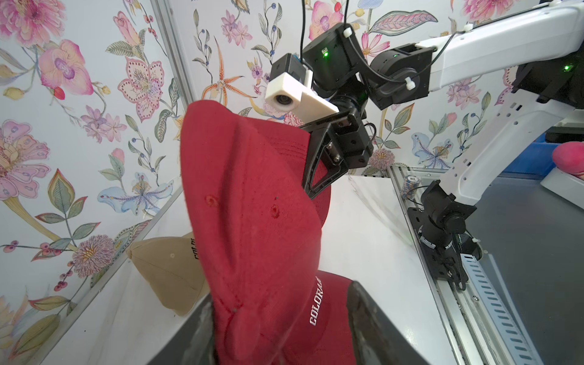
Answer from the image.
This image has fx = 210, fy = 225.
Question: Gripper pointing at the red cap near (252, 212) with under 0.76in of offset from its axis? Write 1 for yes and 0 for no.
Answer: 0

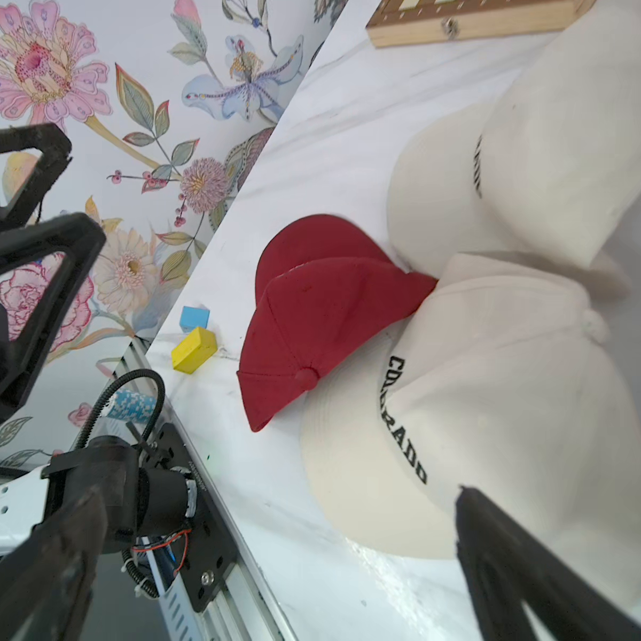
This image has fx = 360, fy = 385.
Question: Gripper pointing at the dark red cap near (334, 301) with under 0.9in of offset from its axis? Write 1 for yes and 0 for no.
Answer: 0

